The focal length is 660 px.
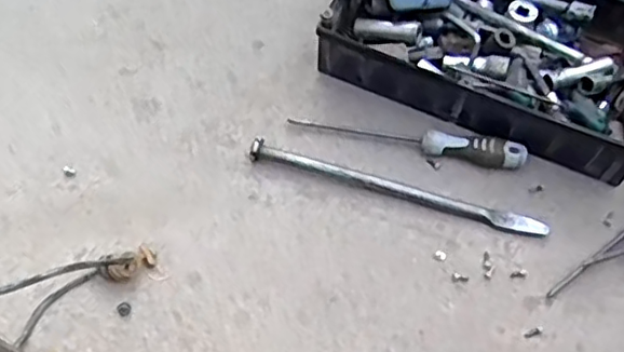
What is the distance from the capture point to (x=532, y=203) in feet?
2.27

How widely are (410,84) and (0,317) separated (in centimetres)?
46.1

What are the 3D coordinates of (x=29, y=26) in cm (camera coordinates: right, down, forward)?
(-32.7, -17.3, 76.9)

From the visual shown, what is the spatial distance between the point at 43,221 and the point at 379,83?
0.38 meters

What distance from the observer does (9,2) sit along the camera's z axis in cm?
78.1

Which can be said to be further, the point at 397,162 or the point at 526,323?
the point at 397,162

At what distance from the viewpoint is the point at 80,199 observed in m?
0.67

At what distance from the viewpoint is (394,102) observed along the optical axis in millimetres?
738

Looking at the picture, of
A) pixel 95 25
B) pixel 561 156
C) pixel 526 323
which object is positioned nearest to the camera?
pixel 526 323

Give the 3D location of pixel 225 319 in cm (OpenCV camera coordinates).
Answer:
(-8.2, 13.5, 62.6)

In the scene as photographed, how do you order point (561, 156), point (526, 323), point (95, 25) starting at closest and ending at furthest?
point (526, 323) < point (561, 156) < point (95, 25)

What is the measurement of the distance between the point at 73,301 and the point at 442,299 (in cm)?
35.0

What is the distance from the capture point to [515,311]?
642mm

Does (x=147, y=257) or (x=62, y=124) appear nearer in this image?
(x=147, y=257)

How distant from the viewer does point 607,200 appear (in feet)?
2.29

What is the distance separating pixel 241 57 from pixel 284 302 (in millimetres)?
292

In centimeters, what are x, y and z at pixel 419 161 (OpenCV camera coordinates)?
(11.5, -1.6, 71.1)

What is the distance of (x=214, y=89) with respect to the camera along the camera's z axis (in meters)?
0.75

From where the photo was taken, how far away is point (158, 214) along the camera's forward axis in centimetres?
67.1

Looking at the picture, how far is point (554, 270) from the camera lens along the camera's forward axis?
2.154ft

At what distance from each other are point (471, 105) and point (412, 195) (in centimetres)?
11.2

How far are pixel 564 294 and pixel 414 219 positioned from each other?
162 mm

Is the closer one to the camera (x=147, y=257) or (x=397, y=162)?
(x=147, y=257)
